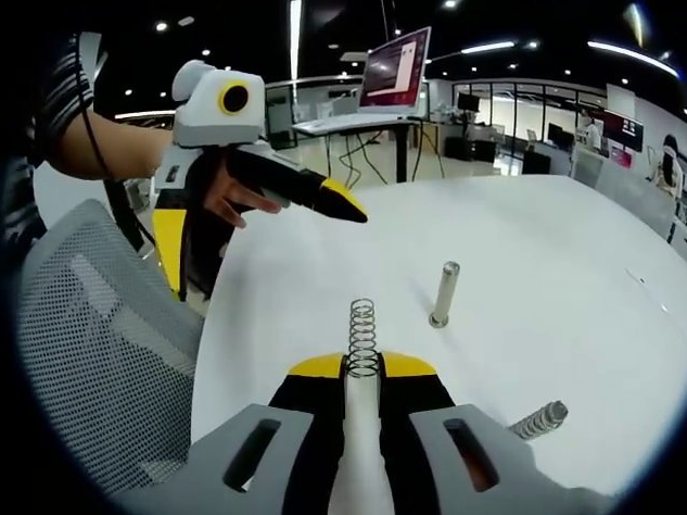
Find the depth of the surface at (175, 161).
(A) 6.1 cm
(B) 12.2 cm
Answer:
(B)
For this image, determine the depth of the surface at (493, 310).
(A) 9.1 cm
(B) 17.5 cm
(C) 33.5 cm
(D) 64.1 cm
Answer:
(B)
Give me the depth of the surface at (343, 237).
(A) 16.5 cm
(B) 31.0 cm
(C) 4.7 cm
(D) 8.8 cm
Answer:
(B)
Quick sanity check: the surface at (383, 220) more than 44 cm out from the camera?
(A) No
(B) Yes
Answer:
(A)
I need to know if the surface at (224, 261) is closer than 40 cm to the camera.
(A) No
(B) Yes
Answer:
(B)
